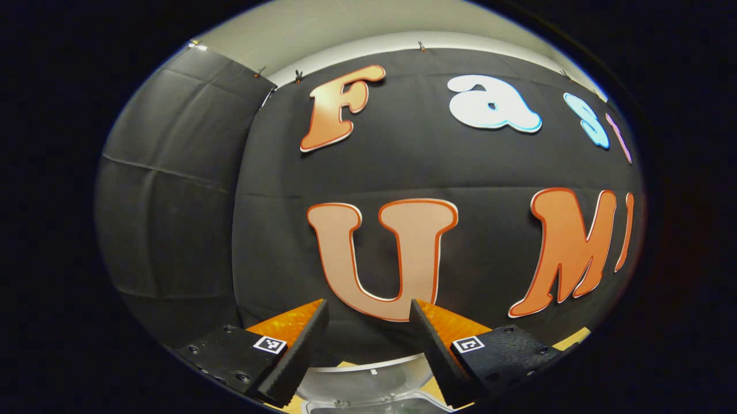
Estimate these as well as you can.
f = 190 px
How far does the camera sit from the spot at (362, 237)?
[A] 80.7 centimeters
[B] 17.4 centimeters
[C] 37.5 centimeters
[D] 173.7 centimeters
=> C
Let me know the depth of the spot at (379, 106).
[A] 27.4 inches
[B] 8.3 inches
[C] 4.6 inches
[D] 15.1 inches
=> D
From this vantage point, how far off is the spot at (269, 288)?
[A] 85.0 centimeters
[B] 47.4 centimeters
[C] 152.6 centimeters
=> B
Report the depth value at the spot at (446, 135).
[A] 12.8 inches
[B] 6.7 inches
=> A
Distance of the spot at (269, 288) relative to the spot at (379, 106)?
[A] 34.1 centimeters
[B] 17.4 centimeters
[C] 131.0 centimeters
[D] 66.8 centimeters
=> D
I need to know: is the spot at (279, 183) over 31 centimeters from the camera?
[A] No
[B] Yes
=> B
